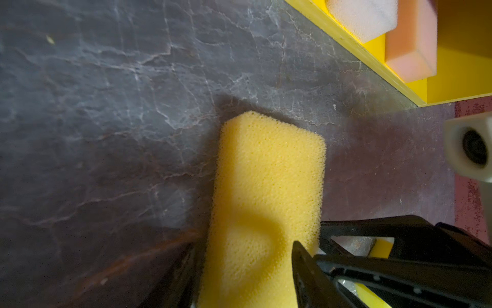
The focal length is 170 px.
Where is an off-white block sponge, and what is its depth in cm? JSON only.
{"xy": [270, 163], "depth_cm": 9.9}
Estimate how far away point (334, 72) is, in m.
0.175
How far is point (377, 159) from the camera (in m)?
0.225
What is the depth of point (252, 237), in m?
0.093
